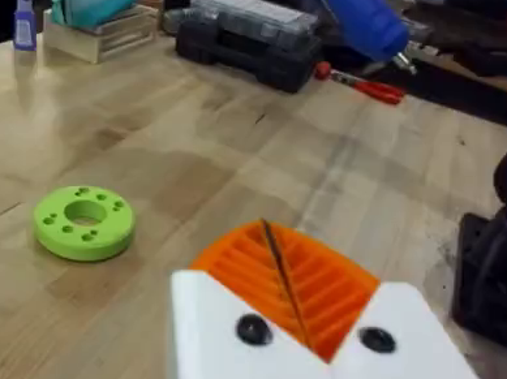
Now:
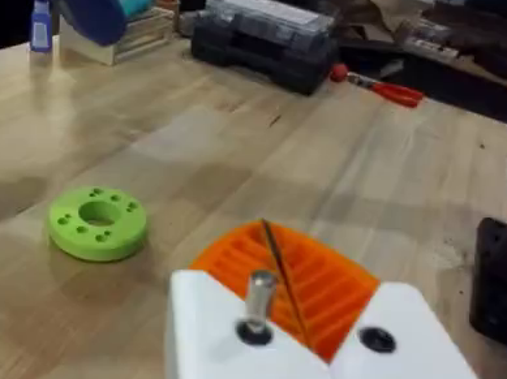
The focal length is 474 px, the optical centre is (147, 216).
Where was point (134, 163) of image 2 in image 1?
[120, 161]
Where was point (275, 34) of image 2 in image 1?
[260, 32]
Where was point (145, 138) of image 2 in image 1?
[130, 137]
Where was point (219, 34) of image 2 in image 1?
[204, 32]
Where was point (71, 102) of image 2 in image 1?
[55, 100]
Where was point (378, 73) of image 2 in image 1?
[361, 71]
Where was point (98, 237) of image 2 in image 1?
[84, 237]
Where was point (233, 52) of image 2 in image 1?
[218, 50]
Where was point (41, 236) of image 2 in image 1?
[25, 236]
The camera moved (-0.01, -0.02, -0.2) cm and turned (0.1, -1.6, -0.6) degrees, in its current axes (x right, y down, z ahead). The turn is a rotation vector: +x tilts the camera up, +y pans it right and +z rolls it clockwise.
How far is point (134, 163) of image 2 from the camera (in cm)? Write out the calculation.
Same point in image 1: (120, 161)
Lens distortion: small
Corrected for the turn = (120, 161) rotated by (-0.1, 1.6, 0.6) degrees = (134, 162)
Shift in y = 162 − 163 = -1 px, too small to triangulate
Estimated depth ≈ 54.0 cm
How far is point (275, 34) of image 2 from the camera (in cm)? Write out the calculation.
Same point in image 1: (260, 32)
Lens distortion: small
Corrected for the turn = (260, 32) rotated by (-0.1, 1.6, 0.6) degrees = (276, 33)
Shift in x = 276 − 275 = 1 px, too small to triangulate
Estimated depth ≈ 77.9 cm
